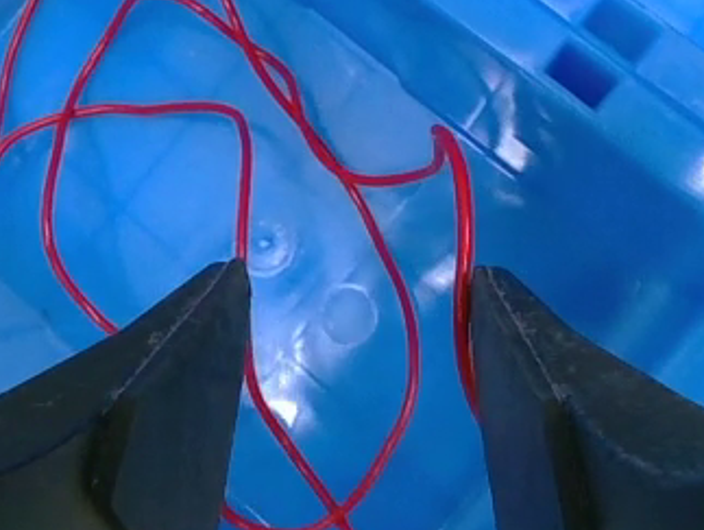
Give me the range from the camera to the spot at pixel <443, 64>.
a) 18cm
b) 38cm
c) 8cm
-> a
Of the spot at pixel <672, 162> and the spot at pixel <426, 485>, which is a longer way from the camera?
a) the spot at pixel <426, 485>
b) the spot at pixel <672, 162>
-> a
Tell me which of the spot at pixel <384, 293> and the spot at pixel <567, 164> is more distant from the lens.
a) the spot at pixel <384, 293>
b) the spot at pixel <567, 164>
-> a
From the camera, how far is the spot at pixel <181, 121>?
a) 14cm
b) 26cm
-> b
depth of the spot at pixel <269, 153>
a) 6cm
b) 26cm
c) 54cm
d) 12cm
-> b
